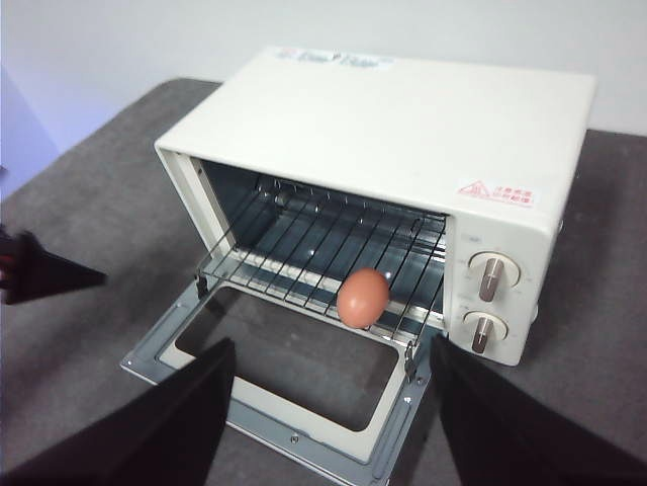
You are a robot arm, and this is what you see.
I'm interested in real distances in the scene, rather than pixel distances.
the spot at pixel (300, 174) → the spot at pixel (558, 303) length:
0.314 metres.
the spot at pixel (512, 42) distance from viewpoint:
0.641 metres.
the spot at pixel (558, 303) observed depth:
0.487 metres.
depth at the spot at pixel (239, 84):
0.496 metres.
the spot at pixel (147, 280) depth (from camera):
0.596 metres.
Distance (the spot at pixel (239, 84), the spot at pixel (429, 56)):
0.352 metres.
